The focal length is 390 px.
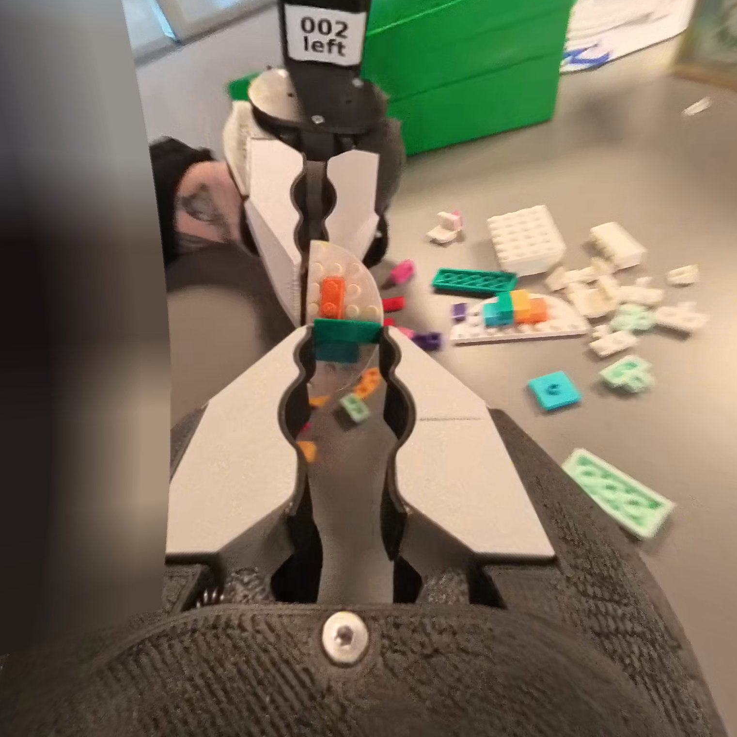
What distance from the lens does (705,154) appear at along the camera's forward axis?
26.5 centimetres

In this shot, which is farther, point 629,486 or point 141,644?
point 629,486

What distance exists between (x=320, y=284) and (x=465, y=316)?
98mm

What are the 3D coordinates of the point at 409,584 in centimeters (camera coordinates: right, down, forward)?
(1.4, 8.1, 14.7)

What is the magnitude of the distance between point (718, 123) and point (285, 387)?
1.189 feet

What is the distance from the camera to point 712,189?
24.2 centimetres

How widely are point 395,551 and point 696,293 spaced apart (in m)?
0.21

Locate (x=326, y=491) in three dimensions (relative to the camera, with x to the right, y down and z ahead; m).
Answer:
(-0.021, 0.057, 0.178)

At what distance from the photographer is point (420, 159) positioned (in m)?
0.37

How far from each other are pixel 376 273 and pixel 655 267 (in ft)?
0.52

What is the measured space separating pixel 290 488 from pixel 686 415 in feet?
0.55

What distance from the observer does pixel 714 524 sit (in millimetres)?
139

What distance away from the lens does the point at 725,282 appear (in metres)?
0.20

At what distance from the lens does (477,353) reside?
0.683ft

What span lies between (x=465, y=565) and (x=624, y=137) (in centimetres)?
35.8

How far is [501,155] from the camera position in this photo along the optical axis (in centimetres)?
33.4

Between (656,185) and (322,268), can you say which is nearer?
(322,268)

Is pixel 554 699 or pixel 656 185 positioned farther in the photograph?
pixel 656 185

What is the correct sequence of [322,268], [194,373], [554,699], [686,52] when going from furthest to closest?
[686,52], [194,373], [322,268], [554,699]

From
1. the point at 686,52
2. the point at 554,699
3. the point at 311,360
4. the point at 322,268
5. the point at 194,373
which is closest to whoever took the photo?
the point at 554,699

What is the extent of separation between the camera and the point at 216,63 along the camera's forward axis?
90.69 inches

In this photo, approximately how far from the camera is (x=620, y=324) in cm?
19.4

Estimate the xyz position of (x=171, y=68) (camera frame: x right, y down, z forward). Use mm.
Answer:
(-1221, -1832, 2312)
